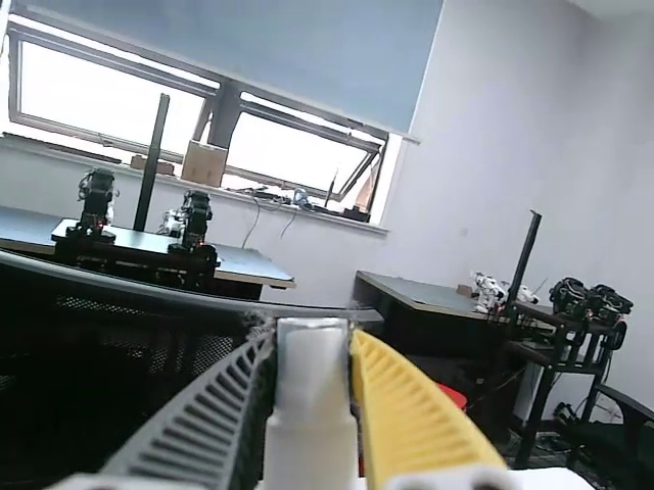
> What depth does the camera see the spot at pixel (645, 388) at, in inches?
Depth: 92.5 inches.
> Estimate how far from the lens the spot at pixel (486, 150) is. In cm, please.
That's 253.8 centimeters.
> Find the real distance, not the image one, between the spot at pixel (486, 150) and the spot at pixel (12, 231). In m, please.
Around 2.205 meters, point to point.
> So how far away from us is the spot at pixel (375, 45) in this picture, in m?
I'd estimate 2.126 meters.
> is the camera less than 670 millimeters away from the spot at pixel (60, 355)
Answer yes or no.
Yes
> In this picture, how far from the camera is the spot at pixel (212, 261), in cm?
I'd say 118.4 centimeters.
